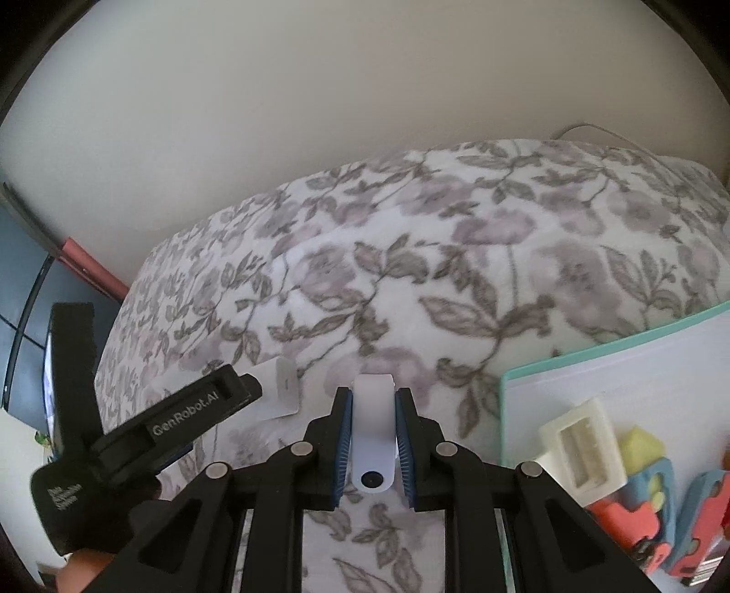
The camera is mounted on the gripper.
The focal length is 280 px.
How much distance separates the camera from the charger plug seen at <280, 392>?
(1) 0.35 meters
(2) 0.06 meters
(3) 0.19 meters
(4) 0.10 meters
(3)
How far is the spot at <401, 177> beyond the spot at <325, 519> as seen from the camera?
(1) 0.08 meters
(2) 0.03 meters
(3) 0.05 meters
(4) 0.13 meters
(4)
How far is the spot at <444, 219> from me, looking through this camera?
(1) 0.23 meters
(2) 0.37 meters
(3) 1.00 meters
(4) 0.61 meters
(1)
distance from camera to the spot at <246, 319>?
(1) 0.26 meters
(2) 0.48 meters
(1)
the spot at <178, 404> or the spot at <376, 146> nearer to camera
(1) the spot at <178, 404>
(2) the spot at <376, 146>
(1)
